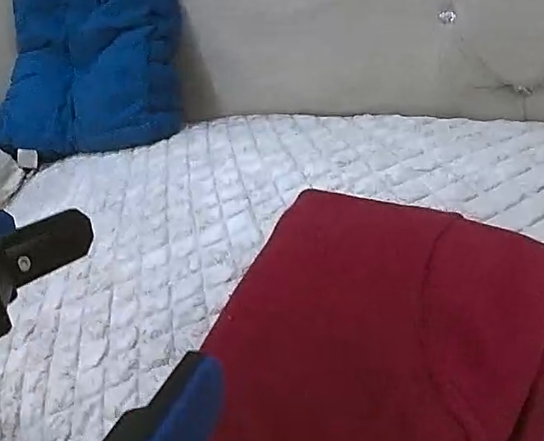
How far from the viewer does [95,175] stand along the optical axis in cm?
74.4

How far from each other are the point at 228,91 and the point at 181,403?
2.462ft

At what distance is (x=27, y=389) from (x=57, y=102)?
60.4 centimetres

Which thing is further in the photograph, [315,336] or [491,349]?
[315,336]

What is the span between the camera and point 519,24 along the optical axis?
0.470 meters

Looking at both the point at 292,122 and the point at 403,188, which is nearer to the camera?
the point at 403,188

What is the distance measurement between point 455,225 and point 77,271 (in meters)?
0.412

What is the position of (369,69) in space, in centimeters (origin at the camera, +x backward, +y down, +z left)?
(-61.9, -19.6, -11.9)

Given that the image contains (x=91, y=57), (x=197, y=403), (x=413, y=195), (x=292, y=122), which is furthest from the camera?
(x=91, y=57)

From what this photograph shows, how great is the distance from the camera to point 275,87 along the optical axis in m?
0.735

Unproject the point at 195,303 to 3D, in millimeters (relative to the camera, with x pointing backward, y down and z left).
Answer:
(-422, 69, 67)

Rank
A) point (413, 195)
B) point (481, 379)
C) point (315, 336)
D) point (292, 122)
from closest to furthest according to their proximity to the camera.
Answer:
point (481, 379), point (315, 336), point (413, 195), point (292, 122)

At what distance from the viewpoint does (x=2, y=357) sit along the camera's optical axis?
44.3cm

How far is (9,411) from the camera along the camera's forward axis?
0.382 metres

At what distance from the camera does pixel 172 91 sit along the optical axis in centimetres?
77.3

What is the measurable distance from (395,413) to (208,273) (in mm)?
275

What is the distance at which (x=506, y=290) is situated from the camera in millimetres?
236

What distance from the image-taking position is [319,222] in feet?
1.093

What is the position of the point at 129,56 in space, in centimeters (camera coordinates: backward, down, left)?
(-73.9, -24.9, 23.4)

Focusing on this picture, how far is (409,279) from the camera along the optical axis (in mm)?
265

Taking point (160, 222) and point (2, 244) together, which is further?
point (160, 222)

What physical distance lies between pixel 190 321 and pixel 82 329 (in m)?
0.120

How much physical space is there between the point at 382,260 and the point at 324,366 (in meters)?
0.078
